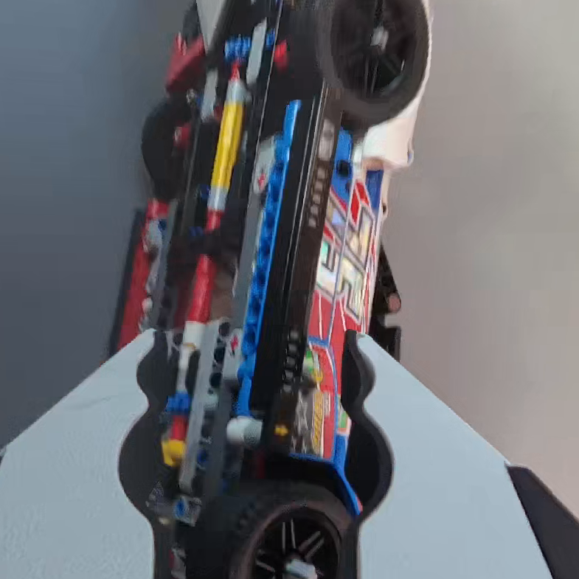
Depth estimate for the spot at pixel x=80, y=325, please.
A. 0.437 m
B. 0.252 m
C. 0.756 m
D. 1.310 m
B. 0.252 m

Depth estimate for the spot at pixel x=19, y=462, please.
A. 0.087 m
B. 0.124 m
A. 0.087 m

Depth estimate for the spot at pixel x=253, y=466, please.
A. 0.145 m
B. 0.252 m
A. 0.145 m

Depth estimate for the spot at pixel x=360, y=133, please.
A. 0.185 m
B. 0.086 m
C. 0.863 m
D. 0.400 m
A. 0.185 m

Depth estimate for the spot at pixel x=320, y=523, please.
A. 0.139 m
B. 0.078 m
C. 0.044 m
A. 0.139 m

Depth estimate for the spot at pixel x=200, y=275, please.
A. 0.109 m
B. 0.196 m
B. 0.196 m

